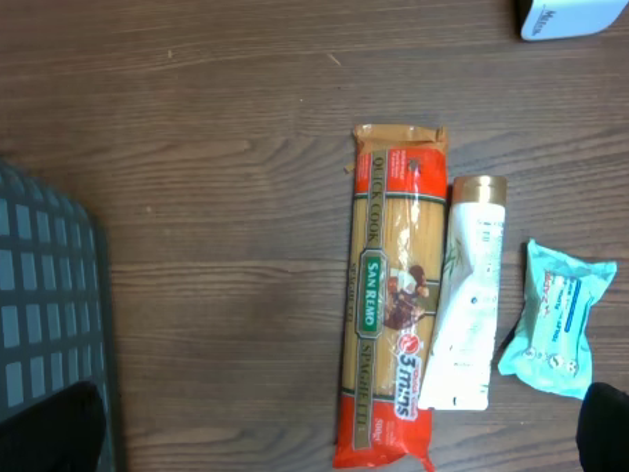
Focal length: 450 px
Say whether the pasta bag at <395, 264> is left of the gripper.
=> No.
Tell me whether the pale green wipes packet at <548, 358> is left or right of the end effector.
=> Right.
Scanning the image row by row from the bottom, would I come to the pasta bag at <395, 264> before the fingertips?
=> No.
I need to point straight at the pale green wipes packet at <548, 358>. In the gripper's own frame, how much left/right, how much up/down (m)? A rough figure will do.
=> Right 0.19 m, down 0.19 m.
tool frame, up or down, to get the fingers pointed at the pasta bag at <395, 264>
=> Down.
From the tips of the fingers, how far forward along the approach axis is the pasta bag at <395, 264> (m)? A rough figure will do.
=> ~0.28 m.
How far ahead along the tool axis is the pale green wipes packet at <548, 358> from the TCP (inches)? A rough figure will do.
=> ~10 in.
